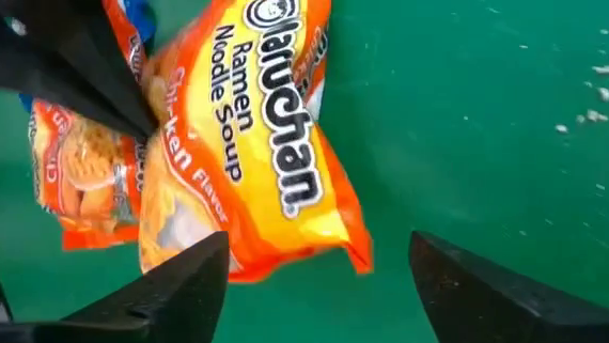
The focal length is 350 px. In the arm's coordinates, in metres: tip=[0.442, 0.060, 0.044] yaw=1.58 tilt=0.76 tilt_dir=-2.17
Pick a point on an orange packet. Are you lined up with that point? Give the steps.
Orange packet: at (246, 177)
Where the gripper would land, going straight down: (333, 249)
Gap right in the picture ≈ -0.030 m
Gap up in the picture ≈ 0.023 m
Picture right, in the arm's axes = (cos(yaw), sin(yaw)) = (cos(1.58), sin(1.58)) = (-0.009, 1.000)
Picture up, in the arm's axes = (-sin(yaw), cos(yaw)) = (-1.000, -0.009)
Move = gap right × picture right + gap up × picture up = -0.030 × (-0.009, 1.000) + 0.023 × (-1.000, -0.009) = (-0.023, -0.030) m
Target = tip + move = (0.442, 0.060) + (-0.023, -0.030) = (0.419, 0.030) m
Length of the move = √((-0.023)² + (-0.030)²) = 0.038 m
Lined up (within 0.02 m)? 0.038 ≥ 0.02, so no
